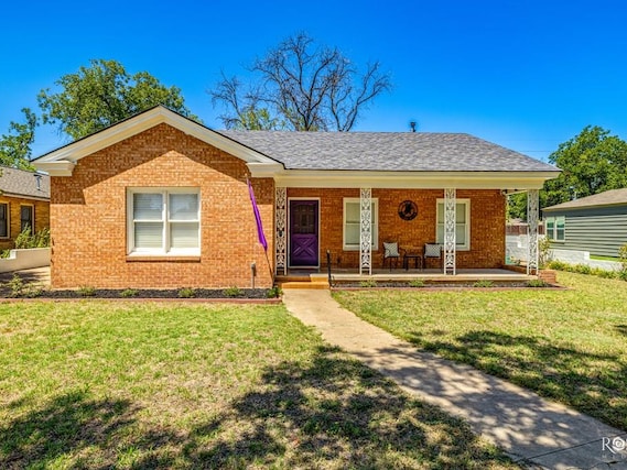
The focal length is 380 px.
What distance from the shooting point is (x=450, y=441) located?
10.8 ft

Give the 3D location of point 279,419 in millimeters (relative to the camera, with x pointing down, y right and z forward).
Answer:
(1748, -324, 3625)

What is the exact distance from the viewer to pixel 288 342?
6.01m

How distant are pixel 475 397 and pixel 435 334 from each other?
2516 millimetres

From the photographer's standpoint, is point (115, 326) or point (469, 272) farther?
point (469, 272)

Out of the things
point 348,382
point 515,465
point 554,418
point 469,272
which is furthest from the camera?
point 469,272

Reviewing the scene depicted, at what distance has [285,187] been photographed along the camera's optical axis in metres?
12.1

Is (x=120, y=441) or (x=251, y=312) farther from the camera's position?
(x=251, y=312)

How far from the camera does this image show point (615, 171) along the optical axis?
4212cm

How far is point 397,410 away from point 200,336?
12.0 feet

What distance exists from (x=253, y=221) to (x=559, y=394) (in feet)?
26.1

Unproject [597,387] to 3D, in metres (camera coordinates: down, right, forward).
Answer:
(1.74, 3.24, 4.42)

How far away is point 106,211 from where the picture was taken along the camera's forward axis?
10388 mm

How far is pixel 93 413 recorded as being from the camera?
3699 millimetres

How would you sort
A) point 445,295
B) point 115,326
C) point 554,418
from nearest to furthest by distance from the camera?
point 554,418, point 115,326, point 445,295

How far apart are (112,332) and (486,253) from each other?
40.2 ft

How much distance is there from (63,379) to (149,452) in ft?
7.21

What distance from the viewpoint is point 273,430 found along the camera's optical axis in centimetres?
344

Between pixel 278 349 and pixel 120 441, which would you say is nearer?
pixel 120 441

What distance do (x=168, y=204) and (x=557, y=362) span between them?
31.1 feet

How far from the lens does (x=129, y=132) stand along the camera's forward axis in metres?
10.3

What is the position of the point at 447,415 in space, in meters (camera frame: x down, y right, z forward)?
(1.76, 1.31, 3.76)

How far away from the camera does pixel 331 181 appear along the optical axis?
1181 cm
